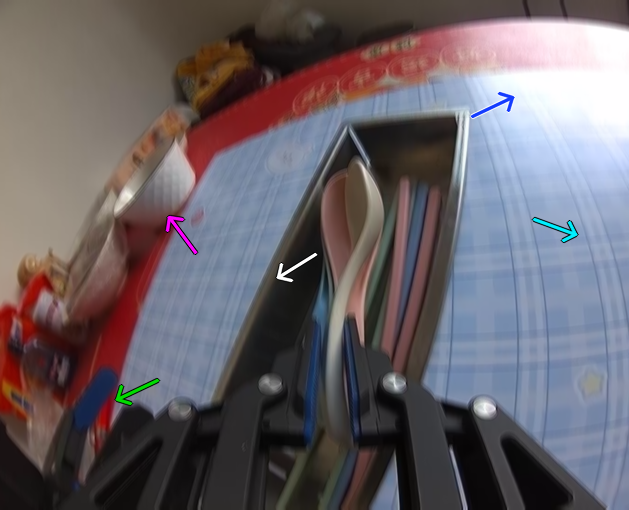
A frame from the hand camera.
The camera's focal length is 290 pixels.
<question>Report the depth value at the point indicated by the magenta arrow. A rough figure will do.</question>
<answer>The point indicated by the magenta arrow is at a depth of 376 mm.</answer>
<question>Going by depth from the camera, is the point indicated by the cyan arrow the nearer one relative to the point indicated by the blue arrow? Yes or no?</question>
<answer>yes</answer>
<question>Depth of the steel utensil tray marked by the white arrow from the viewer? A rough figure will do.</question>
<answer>Seen from the camera, the steel utensil tray marked by the white arrow lies at a depth of 158 mm.</answer>
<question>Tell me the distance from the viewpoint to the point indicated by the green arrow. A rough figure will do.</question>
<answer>From where the picture was taken, the point indicated by the green arrow is about 252 mm away.</answer>
